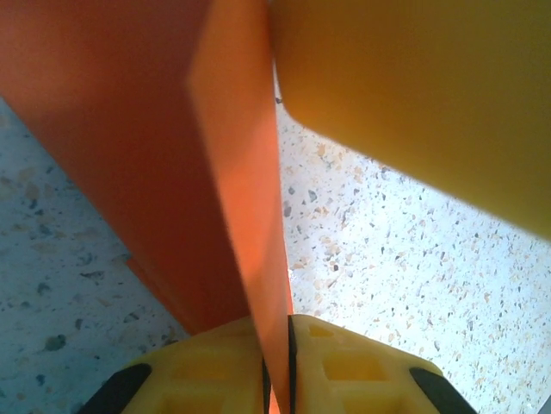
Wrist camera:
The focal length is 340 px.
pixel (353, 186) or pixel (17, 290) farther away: Pixel (353, 186).
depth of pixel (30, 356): 68 mm.
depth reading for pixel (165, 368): 62 mm.
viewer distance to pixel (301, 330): 77 mm.
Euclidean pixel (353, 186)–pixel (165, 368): 76 mm.
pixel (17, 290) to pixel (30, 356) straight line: 14 mm.
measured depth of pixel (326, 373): 62 mm.
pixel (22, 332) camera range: 67 mm.
